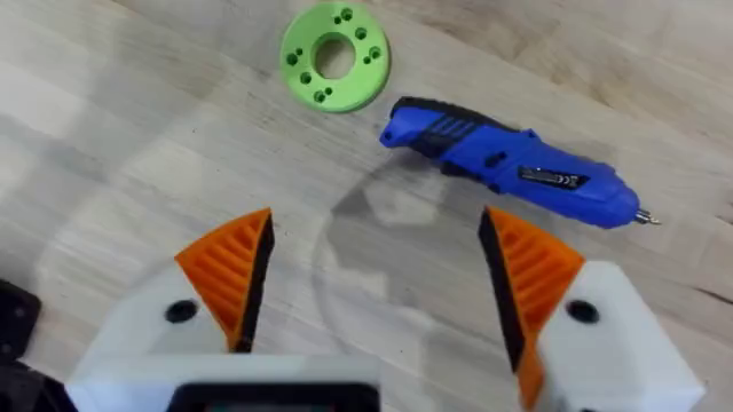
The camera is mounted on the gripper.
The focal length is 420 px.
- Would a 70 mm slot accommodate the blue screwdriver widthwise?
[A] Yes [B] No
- [A]
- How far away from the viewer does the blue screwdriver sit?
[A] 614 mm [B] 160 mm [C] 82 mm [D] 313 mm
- [D]
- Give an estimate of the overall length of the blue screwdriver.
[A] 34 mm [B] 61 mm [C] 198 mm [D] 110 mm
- [C]
